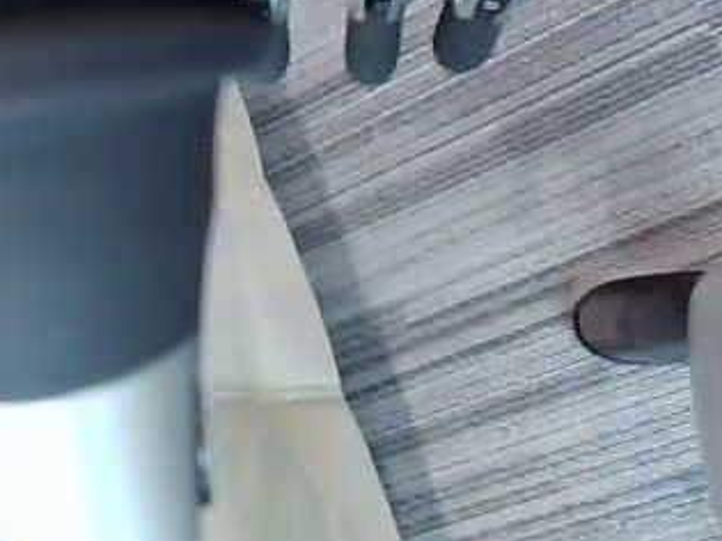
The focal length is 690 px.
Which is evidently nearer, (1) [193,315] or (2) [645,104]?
(1) [193,315]

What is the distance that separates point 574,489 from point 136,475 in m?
0.575

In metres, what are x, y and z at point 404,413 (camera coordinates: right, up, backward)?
(0.036, -0.122, -0.611)

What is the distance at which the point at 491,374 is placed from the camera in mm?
599

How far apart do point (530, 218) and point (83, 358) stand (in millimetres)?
585

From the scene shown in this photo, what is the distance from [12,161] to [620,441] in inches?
23.23

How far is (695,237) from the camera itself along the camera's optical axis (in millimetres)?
577

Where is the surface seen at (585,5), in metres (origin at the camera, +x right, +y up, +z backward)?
(0.192, 0.231, -0.618)

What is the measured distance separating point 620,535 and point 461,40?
0.492 m

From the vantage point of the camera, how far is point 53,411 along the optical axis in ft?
0.157

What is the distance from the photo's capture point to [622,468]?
1.868 ft

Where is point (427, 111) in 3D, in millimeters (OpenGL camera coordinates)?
(60, 147, -641)

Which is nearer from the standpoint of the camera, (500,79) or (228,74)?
(228,74)

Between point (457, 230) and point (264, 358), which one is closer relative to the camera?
point (264, 358)

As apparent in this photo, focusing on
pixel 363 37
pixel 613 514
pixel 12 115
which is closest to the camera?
pixel 12 115

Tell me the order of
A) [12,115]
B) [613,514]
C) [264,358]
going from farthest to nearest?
[613,514], [264,358], [12,115]

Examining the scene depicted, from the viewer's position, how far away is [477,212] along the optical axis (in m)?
0.619

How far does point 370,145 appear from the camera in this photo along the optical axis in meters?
0.649

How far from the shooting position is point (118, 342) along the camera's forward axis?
4.9 cm

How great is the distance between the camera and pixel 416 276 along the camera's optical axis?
0.624 meters

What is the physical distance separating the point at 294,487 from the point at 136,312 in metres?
0.335

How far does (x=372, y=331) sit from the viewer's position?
0.626 m

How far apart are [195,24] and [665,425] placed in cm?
58.6
